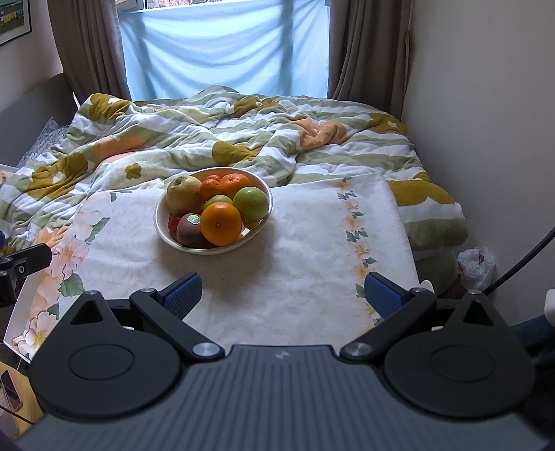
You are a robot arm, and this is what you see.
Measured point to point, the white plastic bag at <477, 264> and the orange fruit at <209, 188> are 80 cm apart.
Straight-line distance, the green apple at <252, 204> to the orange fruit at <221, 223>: 6 cm.
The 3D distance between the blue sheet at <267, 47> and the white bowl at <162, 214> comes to 134 cm.
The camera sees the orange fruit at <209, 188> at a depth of 39 cm.
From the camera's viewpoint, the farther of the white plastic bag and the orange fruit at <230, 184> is the white plastic bag.
